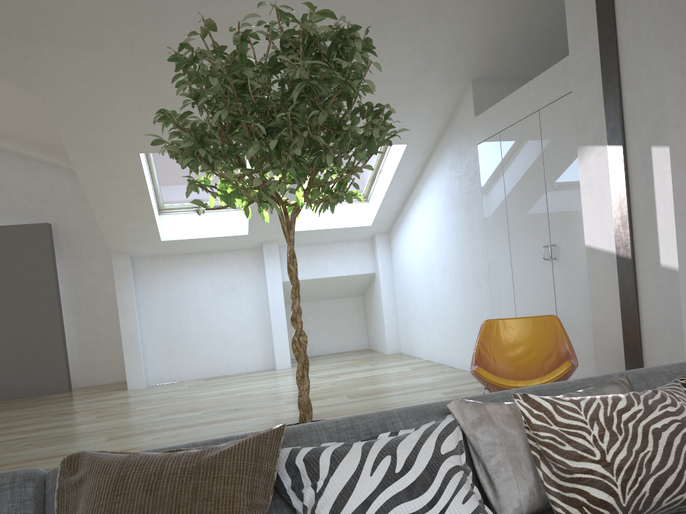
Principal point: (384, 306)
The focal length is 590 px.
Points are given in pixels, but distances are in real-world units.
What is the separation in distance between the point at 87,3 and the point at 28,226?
183 inches

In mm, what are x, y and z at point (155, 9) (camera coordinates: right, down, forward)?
(-1607, -2082, 4170)

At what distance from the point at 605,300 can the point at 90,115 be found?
173 inches

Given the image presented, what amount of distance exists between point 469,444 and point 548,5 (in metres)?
4.44

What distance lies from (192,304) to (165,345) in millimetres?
633

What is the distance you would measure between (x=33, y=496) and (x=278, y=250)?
6.64 meters

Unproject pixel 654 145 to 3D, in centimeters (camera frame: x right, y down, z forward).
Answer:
(149, -89, 327)

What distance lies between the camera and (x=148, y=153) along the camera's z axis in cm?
623

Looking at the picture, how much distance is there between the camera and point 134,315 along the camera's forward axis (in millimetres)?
7454

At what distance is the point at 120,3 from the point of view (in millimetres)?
4063

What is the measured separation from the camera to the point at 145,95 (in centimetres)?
493

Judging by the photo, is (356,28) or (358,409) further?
(358,409)

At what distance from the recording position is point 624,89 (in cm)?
345

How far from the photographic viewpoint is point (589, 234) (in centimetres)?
390

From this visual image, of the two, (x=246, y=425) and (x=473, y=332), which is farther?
(x=473, y=332)

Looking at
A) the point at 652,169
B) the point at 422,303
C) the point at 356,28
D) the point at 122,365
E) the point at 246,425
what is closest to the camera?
the point at 356,28

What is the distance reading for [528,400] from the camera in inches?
61.7

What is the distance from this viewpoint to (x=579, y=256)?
428 centimetres

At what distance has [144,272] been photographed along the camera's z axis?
763 cm

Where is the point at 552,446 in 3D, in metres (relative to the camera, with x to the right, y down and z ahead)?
(0.42, 0.35, 1.49)

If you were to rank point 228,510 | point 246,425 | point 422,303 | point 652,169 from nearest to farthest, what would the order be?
point 228,510 < point 652,169 < point 246,425 < point 422,303

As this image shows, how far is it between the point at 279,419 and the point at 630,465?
3.83 metres

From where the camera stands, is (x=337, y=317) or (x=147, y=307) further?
(x=337, y=317)
